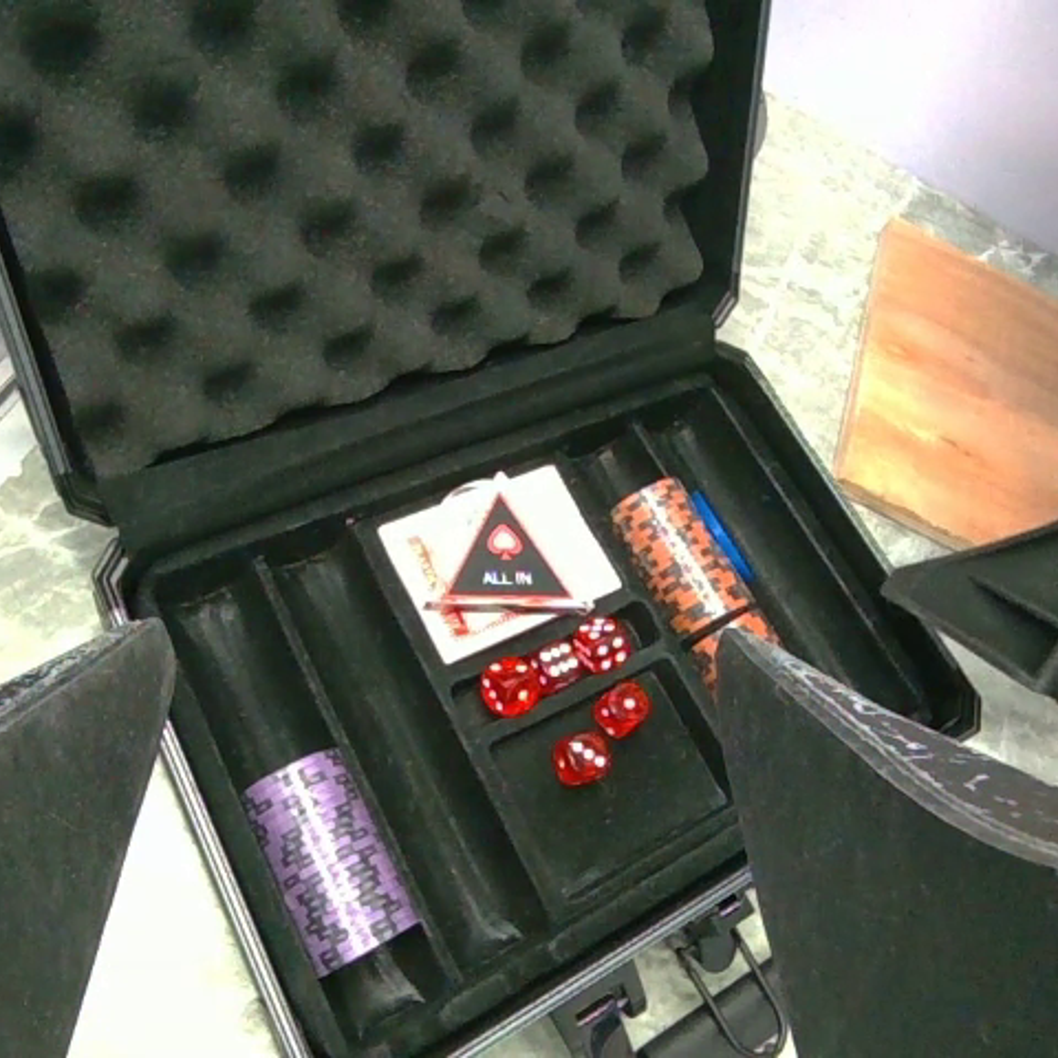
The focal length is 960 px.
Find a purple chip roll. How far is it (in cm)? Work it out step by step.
Position in the image: (307, 814)
Opposite edges: (285, 768), (370, 950)
Size in pixels = √((370 - 285)² + (950 - 768)²) = 201 px
True size ≈ 6.6 cm
Distance = focal length × true size / size in pixels = 960 × 6.6 / 201 = 31.5 cm
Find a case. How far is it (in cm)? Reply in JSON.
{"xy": [360, 219], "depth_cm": 36.0}
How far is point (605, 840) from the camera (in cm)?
38.8
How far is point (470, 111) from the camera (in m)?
0.364
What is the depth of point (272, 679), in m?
0.374
